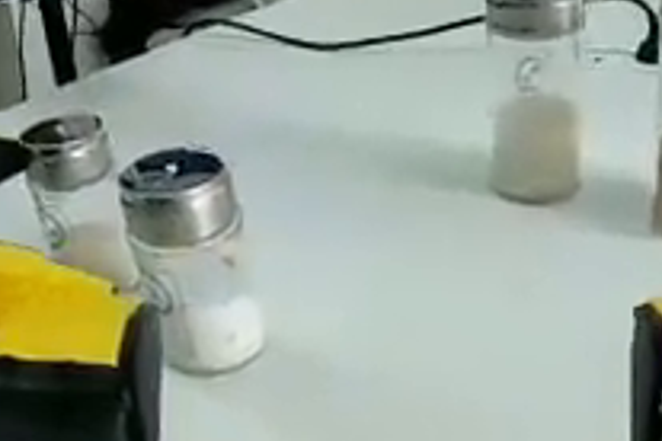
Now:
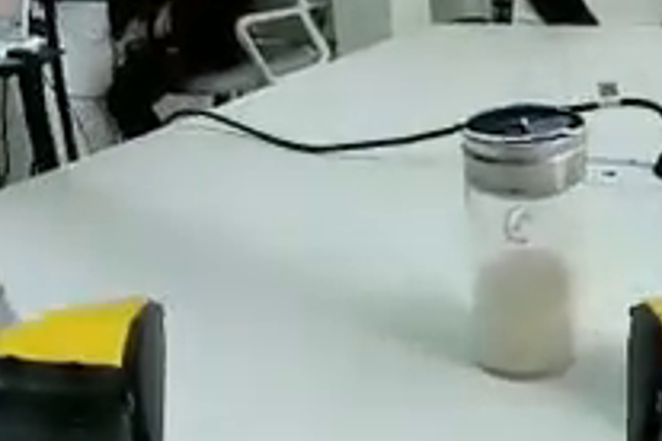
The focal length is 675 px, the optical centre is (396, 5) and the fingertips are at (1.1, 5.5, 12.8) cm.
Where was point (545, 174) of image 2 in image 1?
[552, 17]
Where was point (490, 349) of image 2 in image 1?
[507, 179]
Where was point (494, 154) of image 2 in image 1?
out of view
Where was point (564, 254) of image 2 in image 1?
[569, 99]
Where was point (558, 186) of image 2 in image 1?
[564, 29]
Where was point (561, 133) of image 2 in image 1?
out of view
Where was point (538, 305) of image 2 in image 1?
[549, 142]
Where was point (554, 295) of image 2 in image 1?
[563, 134]
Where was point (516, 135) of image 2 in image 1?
out of view
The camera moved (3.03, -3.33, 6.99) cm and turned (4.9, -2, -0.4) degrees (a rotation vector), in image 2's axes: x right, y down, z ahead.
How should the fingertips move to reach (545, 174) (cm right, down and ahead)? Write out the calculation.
In image 1: (552, 17)
Lens distortion: too large to triangulate
Depth by eye ≈ 26.2 cm
Right of the camera ≈ 6.0 cm
Down from the camera ≈ 6.8 cm
From the fingertips = (right, down, depth) - fingertips = (6.0, 6.8, 26.2) - (1.1, 5.5, 12.8) = (4.9, 1.3, 13.4) cm
Between the fingers? no
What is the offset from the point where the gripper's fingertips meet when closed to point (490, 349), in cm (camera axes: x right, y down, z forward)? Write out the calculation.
In image 1: (507, 179)
Lens distortion: too large to triangulate
Depth by eye ≈ 28.4 cm
Right of the camera ≈ 4.4 cm
Down from the camera ≈ 16.1 cm
From the fingertips = (right, down, depth) - fingertips = (4.4, 16.1, 28.4) - (1.1, 5.5, 12.8) = (3.3, 10.6, 15.6) cm
Between the fingers? no
